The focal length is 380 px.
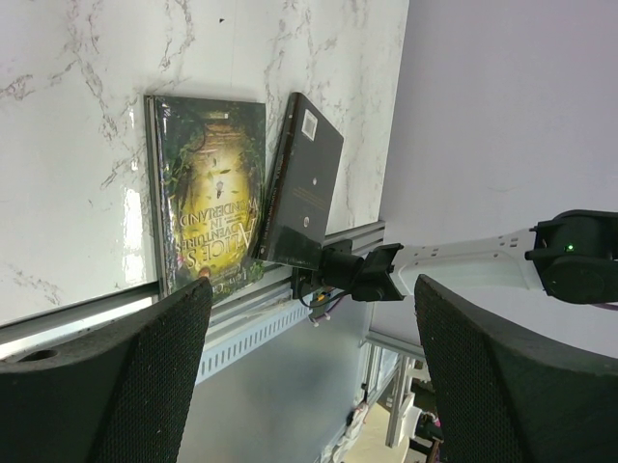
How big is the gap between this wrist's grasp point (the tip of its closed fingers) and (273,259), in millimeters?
332

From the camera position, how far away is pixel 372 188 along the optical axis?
807mm

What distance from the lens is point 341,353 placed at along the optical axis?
83.7 cm

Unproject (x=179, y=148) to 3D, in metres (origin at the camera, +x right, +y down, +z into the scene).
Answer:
(-0.120, -0.076, 0.336)

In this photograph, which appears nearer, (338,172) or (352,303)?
(338,172)

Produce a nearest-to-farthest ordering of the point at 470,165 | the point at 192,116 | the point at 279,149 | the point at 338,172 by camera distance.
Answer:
the point at 192,116
the point at 279,149
the point at 338,172
the point at 470,165

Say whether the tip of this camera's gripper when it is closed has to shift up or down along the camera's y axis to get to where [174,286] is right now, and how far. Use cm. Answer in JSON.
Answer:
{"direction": "down", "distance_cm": 3.3}

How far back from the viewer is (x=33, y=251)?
0.26 meters

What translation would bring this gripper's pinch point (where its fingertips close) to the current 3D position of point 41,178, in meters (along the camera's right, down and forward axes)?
(-0.188, -0.056, 0.110)

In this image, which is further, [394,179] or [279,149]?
[394,179]

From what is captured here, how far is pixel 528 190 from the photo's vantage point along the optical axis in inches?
29.81

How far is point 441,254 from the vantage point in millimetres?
507

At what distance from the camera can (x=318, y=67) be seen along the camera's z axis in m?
0.53

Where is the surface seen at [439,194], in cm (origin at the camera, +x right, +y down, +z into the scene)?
(28.0, -8.7, 84.4)

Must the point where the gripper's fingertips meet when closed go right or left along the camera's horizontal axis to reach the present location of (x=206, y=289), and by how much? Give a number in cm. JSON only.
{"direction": "left", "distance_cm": 3.8}

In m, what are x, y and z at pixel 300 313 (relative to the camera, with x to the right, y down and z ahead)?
(-0.023, 0.134, 0.627)

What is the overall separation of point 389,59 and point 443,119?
176mm

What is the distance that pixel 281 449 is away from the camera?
67.3 cm

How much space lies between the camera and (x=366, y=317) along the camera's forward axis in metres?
0.94

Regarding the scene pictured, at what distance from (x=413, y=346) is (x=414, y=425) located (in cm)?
73.7

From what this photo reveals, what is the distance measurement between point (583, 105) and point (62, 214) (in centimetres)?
83.1

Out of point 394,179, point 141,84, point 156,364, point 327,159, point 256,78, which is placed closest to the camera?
point 156,364

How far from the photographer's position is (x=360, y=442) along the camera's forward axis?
4.932 feet

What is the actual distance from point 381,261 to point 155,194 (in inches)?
13.75

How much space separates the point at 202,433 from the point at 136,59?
1.388 ft

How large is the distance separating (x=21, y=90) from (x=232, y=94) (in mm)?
197

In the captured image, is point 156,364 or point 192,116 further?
point 192,116
